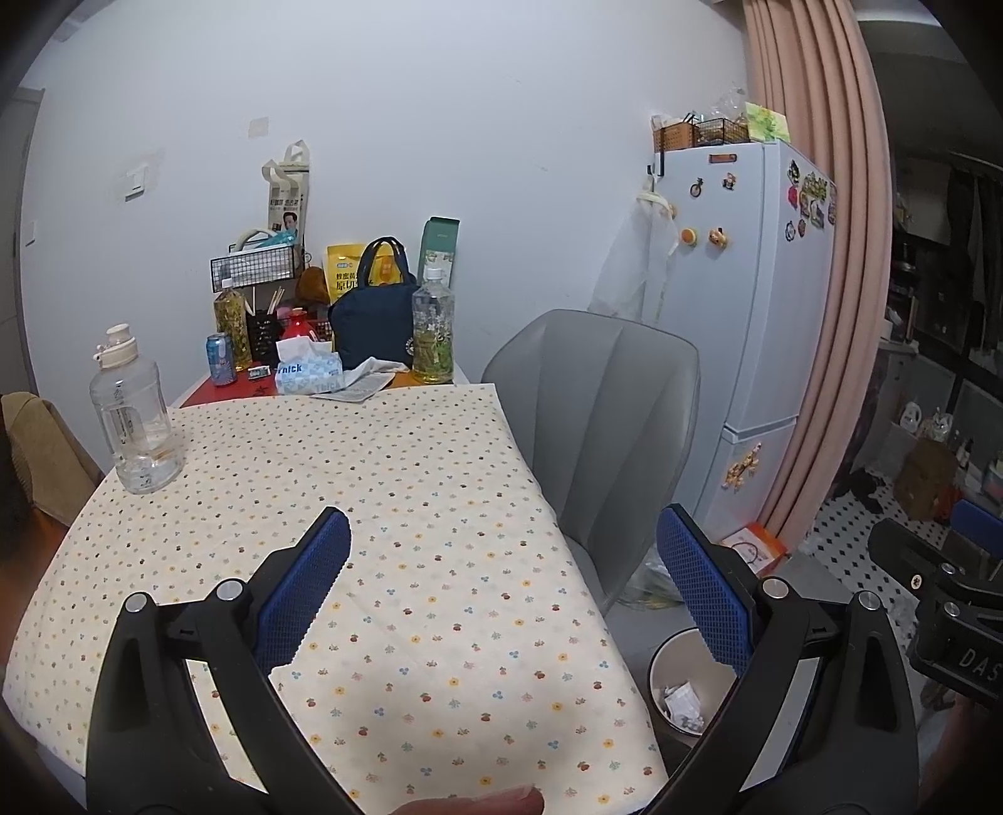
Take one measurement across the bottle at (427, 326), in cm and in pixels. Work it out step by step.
True span: about 7.7 cm
Edge pixels: (414, 326), (452, 326)
Span in pixels = 452 - 414 = 38 px
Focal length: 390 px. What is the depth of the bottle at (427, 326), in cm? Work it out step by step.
Depth = focal length * true span / span in pixels = 390 * 7.7 / 38 = 79.0 cm
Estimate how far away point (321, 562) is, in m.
0.09
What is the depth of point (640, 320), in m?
1.30
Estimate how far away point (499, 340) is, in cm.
127.3
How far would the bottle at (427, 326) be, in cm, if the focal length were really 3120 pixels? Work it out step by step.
Depth = focal length * true span / span in pixels = 3120 * 7.7 / 38 = 632.2 cm
